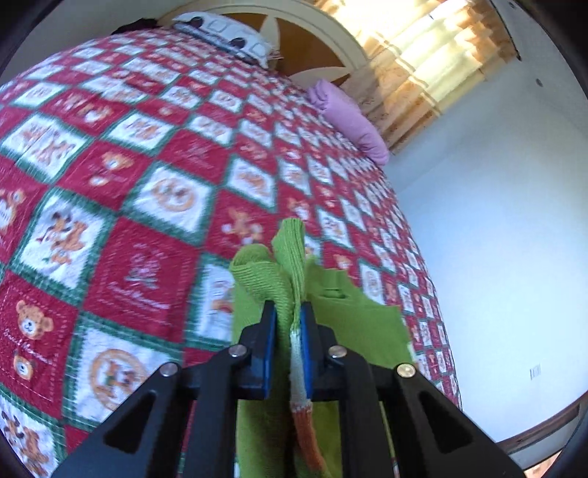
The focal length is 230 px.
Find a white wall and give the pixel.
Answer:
(496, 257)

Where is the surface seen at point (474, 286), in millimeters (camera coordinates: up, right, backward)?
(-334, 1362, -1269)

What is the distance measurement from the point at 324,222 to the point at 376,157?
1001 millimetres

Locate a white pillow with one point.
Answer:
[228, 32]

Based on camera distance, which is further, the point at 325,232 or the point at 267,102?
the point at 267,102

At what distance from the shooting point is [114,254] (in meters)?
0.151

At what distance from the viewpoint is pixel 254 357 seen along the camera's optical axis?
77 mm

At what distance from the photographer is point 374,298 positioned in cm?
39.8

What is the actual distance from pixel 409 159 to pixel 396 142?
329mm

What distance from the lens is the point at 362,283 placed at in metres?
0.397

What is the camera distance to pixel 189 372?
0.219ft

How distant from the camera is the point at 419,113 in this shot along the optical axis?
4.548 ft

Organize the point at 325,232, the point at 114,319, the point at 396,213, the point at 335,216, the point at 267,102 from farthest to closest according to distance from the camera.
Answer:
the point at 396,213
the point at 267,102
the point at 335,216
the point at 325,232
the point at 114,319

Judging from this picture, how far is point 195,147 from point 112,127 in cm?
13.4

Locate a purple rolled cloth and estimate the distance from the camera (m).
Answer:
(349, 121), 1.039 m

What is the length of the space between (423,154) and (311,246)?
2.063 metres

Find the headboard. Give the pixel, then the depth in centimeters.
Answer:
(312, 59), 112.3 centimeters

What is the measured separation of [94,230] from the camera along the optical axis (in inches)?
5.70

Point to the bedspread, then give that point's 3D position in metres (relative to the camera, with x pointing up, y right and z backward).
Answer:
(109, 191), at (0.052, -0.186, -0.169)

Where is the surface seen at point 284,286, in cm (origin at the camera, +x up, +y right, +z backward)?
(-2.6, -0.5, -12.3)

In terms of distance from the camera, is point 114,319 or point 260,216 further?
point 260,216

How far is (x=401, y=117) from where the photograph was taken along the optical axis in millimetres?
1440
